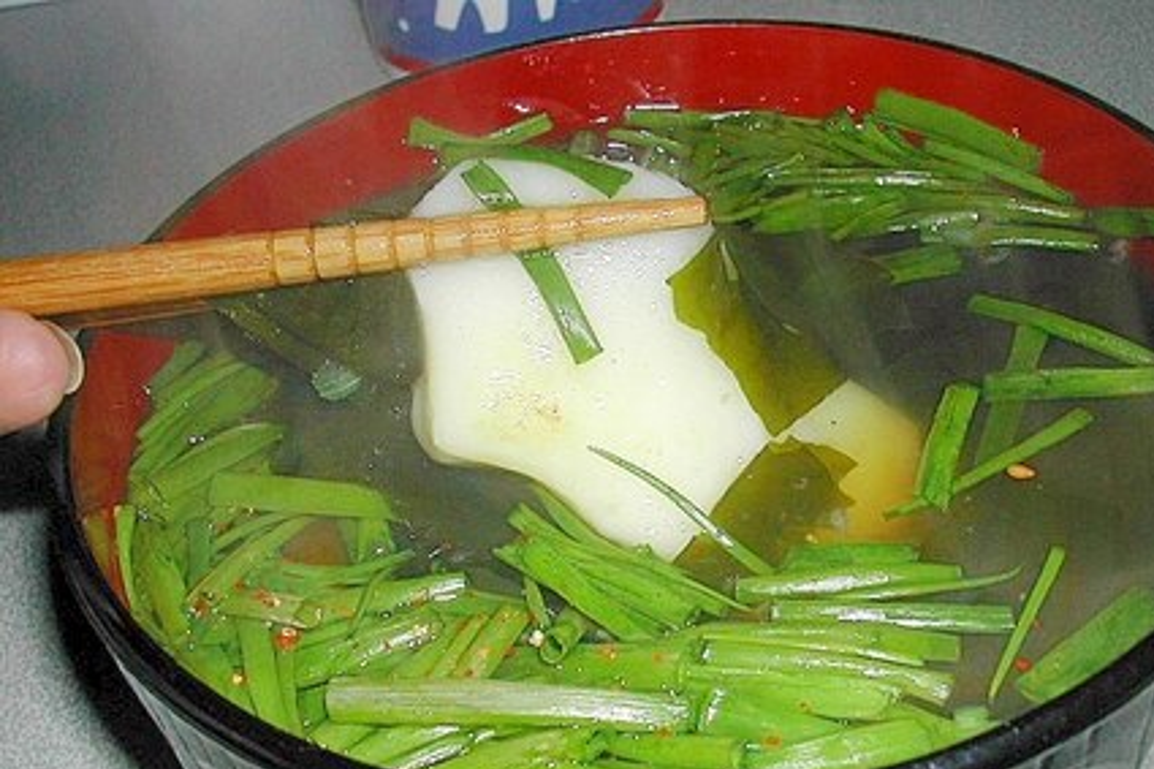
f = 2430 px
Pixel (902, 286) and the chopped green onion at (500, 705) are 10.2 centimeters apart.
Pixel (639, 460) lies at roughly 31.5 centimeters from the camera.
Of pixel (902, 286) and the chopped green onion at (500, 705), the shallower in depth is the chopped green onion at (500, 705).
From the lens, pixel (1128, 381) is about 31.7 centimeters away.
The camera sees pixel (544, 479) at a depth of 31.4 centimeters.
The 3D distance between pixel (639, 460) and pixel (1128, 381) comes to 6.5 centimeters.
